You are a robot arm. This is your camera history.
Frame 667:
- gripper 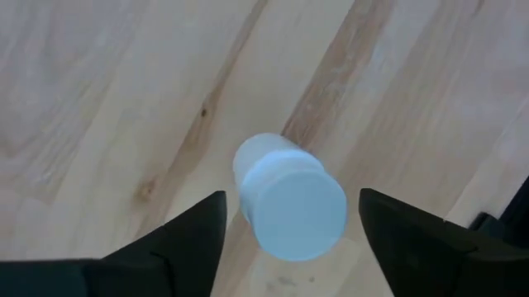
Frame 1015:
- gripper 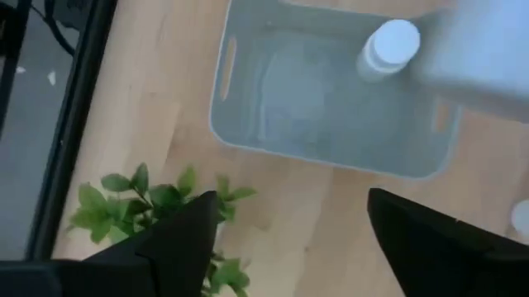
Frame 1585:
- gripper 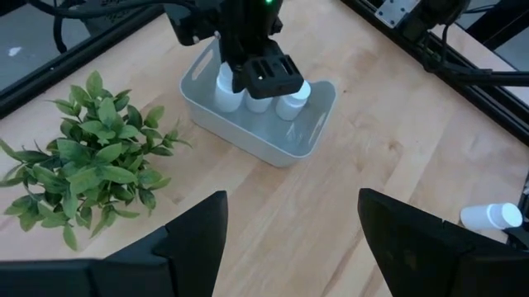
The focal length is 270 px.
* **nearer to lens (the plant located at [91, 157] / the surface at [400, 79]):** plant located at [91, 157]
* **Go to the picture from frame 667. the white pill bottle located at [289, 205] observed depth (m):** 0.088
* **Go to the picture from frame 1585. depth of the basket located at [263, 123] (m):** 0.436
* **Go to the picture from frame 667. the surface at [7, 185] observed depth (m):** 0.134
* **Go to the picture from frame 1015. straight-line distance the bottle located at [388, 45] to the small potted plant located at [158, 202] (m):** 0.222
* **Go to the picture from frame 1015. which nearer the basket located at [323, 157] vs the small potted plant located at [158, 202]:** small potted plant
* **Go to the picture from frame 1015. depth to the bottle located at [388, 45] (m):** 0.219
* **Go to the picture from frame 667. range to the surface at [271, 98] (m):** 0.149
